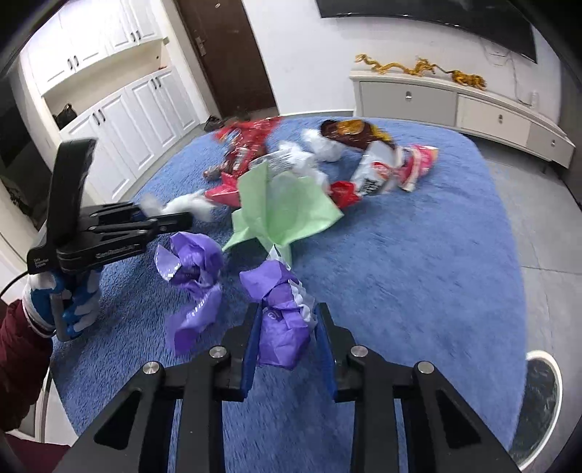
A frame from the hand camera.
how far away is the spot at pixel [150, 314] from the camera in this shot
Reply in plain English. Depth: 172 mm.
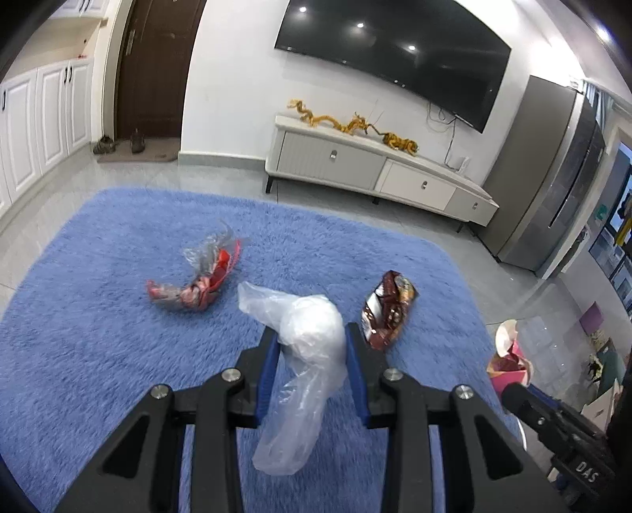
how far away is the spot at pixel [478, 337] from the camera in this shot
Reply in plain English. Depth: 242 mm.
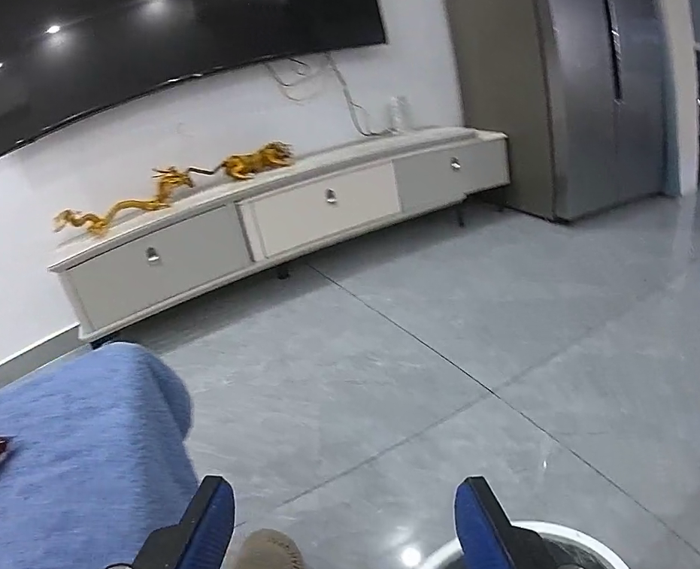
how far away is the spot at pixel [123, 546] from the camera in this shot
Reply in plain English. Depth: 222 mm.
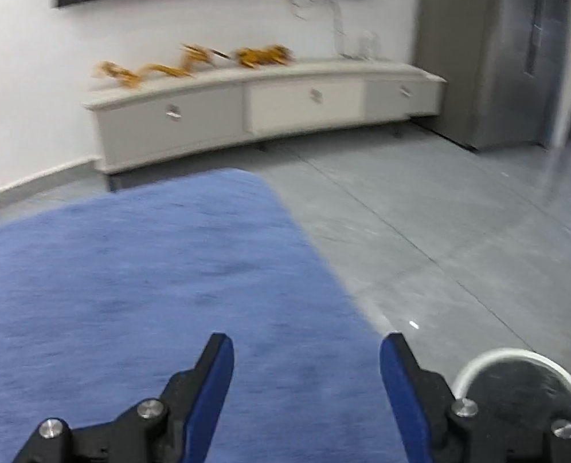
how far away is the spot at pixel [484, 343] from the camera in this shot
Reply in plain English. Depth: 755 mm.
